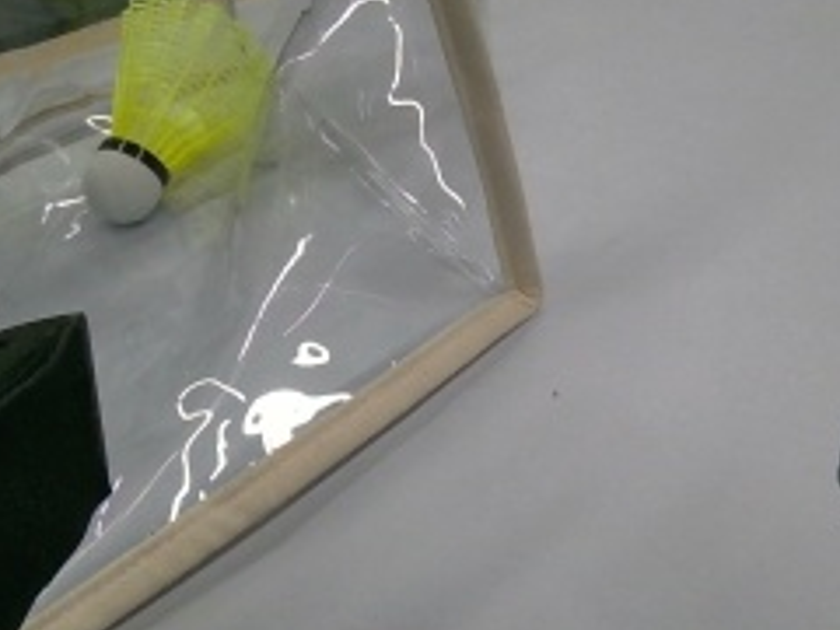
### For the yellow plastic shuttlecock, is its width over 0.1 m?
no

